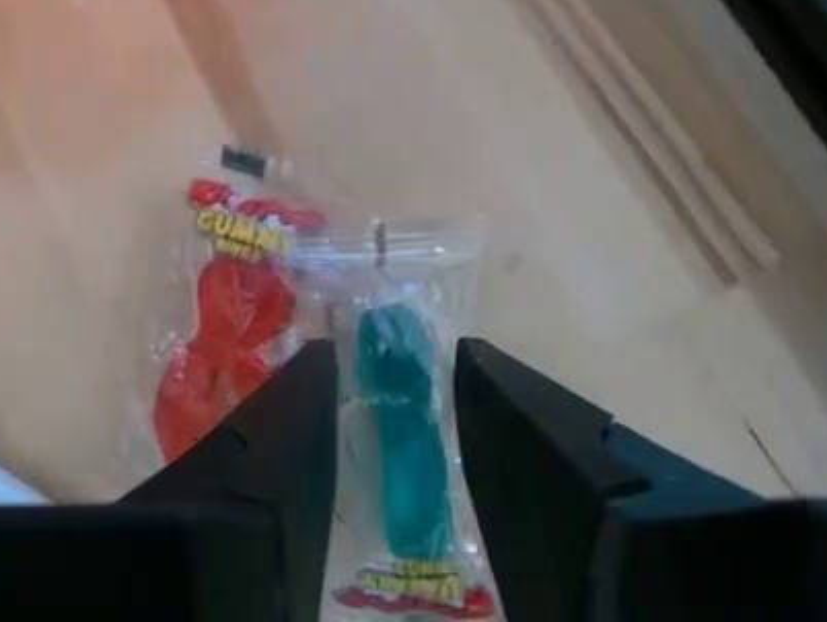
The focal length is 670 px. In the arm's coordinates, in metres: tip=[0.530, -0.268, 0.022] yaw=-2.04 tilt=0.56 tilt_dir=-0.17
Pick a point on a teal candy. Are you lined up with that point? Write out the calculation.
Teal candy: pixel (396, 344)
Going straight down, the gripper lands at: (413, 365)
Offset right in the image: about -0.003 m
Offset up in the image: about 0.003 m
Image right, in the arm's axes = (cos(yaw), sin(yaw)) = (cos(-2.04), sin(-2.04)) = (-0.452, -0.892)
Image up, in the arm's axes = (-sin(yaw), cos(yaw)) = (0.892, -0.452)
Move = offset right * image right + offset up * image up = -0.003 * (-0.452, -0.892) + 0.003 * (0.892, -0.452) = (0.004, 0.001) m
New position = tip + move = (0.530, -0.268) + (0.004, 0.001) = (0.534, -0.267) m
Distance to move = sqrt(0.004^2 + 0.001^2) = 0.004 m
Lined up (within 0.02 m)? 0.004 < 0.02, so yes
